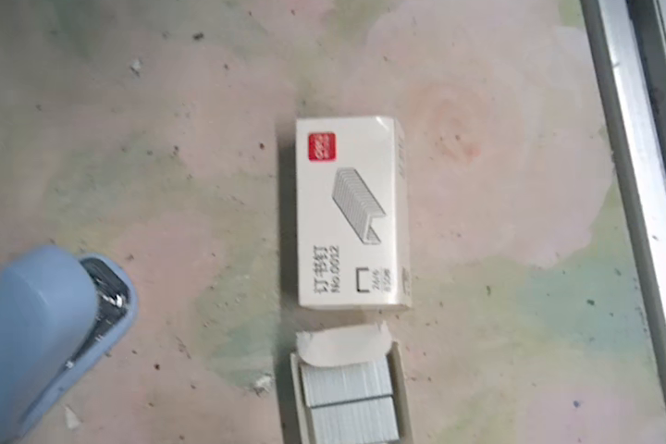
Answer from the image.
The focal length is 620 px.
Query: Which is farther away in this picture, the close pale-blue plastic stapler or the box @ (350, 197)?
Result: The box.
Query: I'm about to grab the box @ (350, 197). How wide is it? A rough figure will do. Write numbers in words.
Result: Three centimetres.
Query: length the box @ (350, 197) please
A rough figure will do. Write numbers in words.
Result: Five centimetres.
